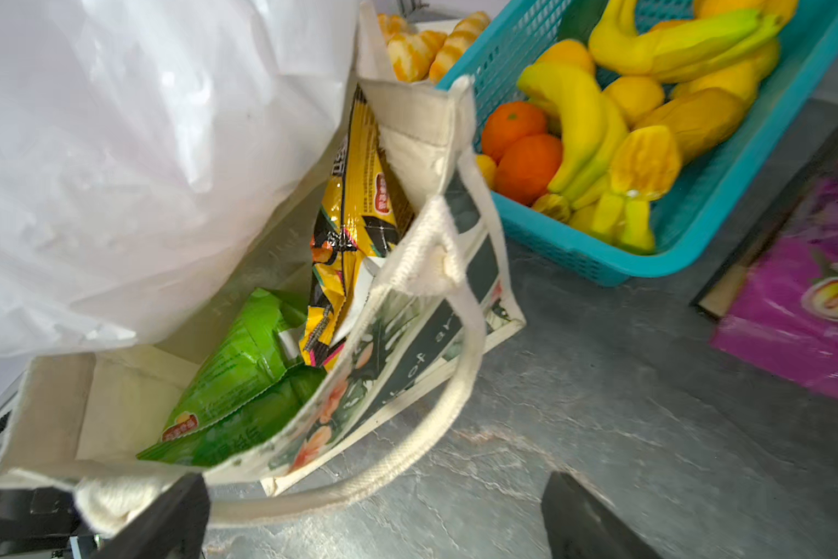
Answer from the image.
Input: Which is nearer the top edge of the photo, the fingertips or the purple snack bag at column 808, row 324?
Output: The purple snack bag at column 808, row 324 is closer to the top edge than the fingertips.
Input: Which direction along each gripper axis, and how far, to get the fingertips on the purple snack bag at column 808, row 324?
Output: Using the gripper's own axes, the move from the fingertips to the purple snack bag at column 808, row 324 is 26.4 cm to the right, 3.3 cm down and 12.3 cm forward.
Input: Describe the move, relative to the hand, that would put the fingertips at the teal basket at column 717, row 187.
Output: 23.1 cm to the right, 3.1 cm up and 18.2 cm forward in the hand's frame.
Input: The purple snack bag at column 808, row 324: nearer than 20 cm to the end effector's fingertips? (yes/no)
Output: No.
